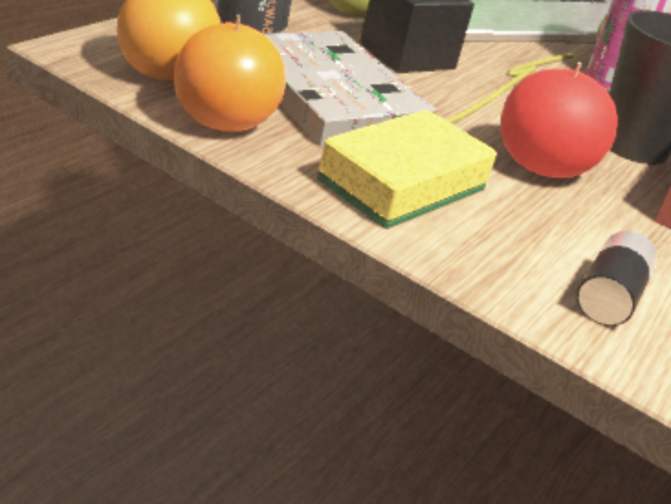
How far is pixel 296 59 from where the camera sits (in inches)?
26.86

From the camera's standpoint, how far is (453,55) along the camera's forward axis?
0.77 meters

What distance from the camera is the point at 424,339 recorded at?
1.52m

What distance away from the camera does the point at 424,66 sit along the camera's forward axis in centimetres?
75.9

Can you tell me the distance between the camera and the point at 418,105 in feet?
2.15

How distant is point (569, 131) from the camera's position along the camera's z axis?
598 millimetres

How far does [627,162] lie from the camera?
2.276 feet

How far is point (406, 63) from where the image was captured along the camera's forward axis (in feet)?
2.45

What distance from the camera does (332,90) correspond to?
2.129ft
